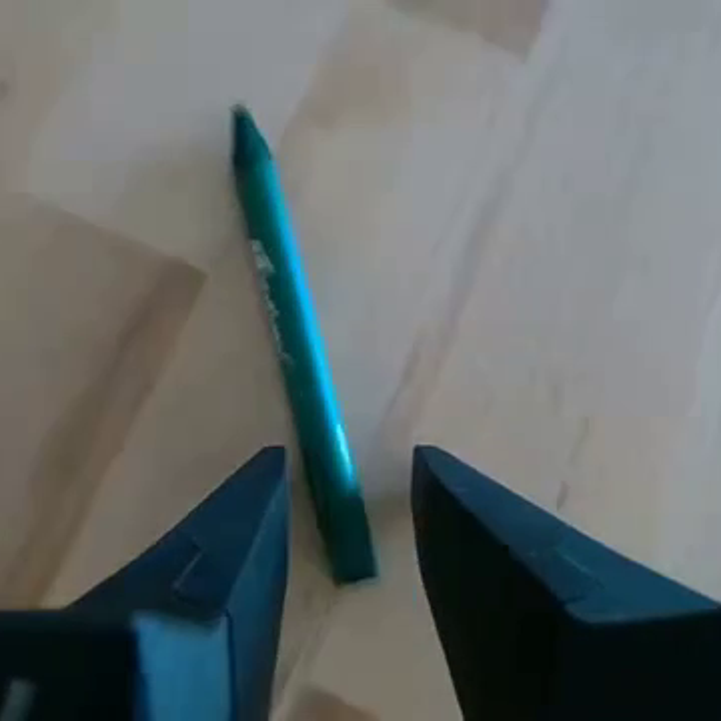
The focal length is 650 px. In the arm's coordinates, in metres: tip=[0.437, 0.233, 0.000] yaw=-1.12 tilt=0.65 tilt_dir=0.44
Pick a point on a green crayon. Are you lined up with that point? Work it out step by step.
Green crayon: at (295, 341)
Where the gripper would land if lowered vertically: (359, 472)
Offset right in the image ≈ -0.011 m
Offset up in the image ≈ 0.021 m
Image right, in the arm's axes = (cos(yaw), sin(yaw)) = (cos(-1.12), sin(-1.12)) = (0.436, -0.900)
Image up, in the arm's axes = (-sin(yaw), cos(yaw)) = (0.900, 0.436)
Move = offset right * image right + offset up * image up = -0.011 * (0.436, -0.900) + 0.021 * (0.900, 0.436) = (0.014, 0.019) m
Goal = tip + move = (0.437, 0.233) + (0.014, 0.019) = (0.451, 0.252) m
Distance to move = sqrt(0.014^2 + 0.019^2) = 0.024 m
Lined up (within 0.02 m)? 0.024 >= 0.02, so no
